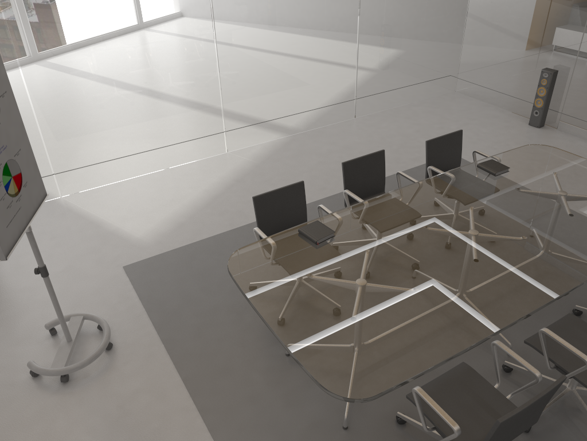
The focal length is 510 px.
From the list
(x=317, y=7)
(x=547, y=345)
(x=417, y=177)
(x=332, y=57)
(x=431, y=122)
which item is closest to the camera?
(x=547, y=345)

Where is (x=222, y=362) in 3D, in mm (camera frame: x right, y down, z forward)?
(-468, 930, 3333)

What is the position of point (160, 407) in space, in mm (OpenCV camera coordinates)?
(-802, 1126, 3057)

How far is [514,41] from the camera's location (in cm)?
649

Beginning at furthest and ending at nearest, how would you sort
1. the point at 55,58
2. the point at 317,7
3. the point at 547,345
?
1. the point at 317,7
2. the point at 55,58
3. the point at 547,345

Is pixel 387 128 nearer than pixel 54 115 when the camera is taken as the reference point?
No

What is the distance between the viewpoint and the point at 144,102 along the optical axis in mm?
5226

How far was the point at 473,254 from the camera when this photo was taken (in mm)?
3055

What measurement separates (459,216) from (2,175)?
2.74 meters

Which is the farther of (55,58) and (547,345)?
(55,58)

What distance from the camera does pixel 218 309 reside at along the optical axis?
3.76 meters

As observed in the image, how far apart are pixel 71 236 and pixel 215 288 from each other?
5.28 ft

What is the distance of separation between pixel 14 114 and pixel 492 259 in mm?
2850

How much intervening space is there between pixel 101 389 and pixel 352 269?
1.74 meters

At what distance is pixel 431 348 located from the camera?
8.02 ft

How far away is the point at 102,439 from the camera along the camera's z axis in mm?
2890

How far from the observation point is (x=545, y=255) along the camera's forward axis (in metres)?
3.03

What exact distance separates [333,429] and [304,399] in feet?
0.87

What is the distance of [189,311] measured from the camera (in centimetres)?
375

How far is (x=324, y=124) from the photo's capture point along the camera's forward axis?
6.59 metres

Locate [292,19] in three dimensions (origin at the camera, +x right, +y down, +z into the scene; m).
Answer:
(-0.02, -2.23, 5.67)

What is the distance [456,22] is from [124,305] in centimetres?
577

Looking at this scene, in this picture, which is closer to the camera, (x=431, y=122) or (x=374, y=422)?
(x=374, y=422)
